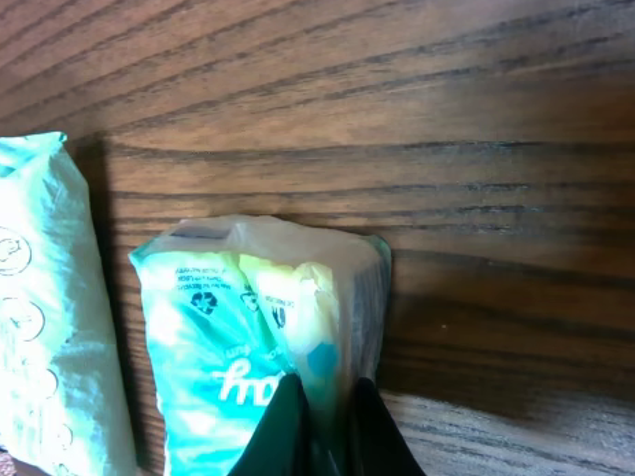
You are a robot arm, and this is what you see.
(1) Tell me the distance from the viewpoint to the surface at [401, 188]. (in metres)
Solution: Approximately 0.088 m.
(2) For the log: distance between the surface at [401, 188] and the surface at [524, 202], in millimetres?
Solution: Approximately 23 mm.
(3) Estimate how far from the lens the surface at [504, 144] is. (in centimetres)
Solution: Approximately 7.7 cm.
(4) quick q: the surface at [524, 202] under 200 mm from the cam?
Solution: Yes.
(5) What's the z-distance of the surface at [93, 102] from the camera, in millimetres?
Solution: Approximately 126 mm.
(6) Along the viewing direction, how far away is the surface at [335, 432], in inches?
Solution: Approximately 3.1 in.
